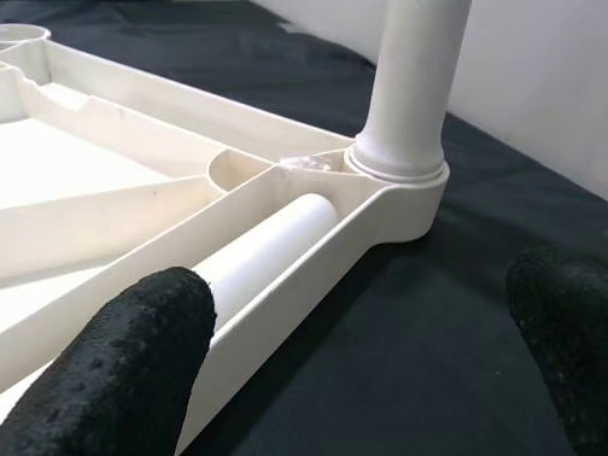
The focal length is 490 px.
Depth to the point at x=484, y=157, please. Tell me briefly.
0.386m or so.
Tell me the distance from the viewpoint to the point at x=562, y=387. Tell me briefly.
0.077m or so.
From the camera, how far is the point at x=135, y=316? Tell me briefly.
Approximately 0.074m.
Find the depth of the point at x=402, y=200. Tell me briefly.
About 0.251m.
